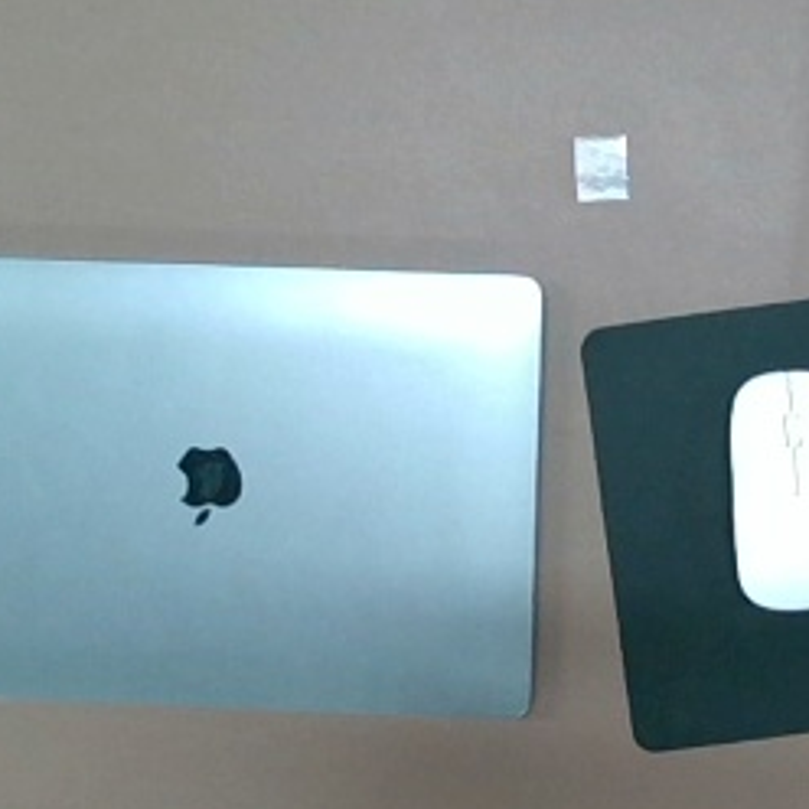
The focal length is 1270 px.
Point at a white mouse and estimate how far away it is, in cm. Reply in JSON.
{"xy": [794, 428], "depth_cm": 59.8}
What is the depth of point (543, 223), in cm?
59.1
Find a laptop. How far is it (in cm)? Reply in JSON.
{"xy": [200, 484], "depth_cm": 59.5}
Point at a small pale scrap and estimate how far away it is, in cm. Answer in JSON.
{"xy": [598, 151], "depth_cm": 58.7}
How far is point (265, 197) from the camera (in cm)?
59.1
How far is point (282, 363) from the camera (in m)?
0.589
